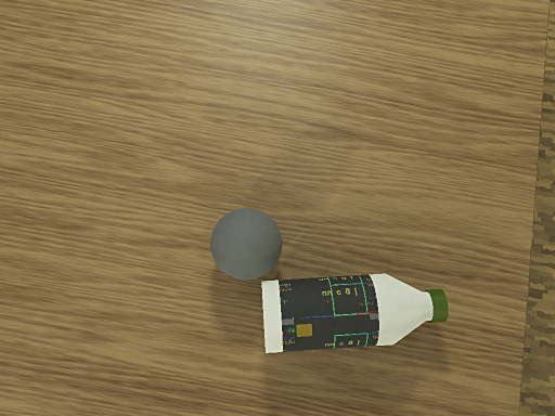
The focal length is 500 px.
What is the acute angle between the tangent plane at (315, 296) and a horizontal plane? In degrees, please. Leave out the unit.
29
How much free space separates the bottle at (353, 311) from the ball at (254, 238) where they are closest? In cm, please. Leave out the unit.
0.4
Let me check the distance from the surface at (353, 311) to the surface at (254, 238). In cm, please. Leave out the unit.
10.5
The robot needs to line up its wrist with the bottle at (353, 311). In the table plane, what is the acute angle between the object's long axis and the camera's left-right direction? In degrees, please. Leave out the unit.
4
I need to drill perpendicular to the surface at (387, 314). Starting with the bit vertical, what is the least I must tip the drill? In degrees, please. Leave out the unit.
7
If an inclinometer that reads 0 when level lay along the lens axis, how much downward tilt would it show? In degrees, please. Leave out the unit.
79
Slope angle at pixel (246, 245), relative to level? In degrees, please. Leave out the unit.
9
